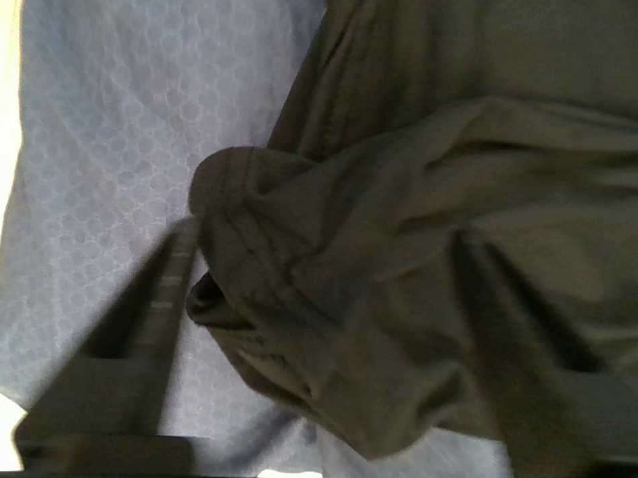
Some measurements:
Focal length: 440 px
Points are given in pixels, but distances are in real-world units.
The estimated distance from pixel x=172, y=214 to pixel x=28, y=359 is 114 mm.
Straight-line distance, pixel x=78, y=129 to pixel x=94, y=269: 56 mm.
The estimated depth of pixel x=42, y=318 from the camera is 189 mm.
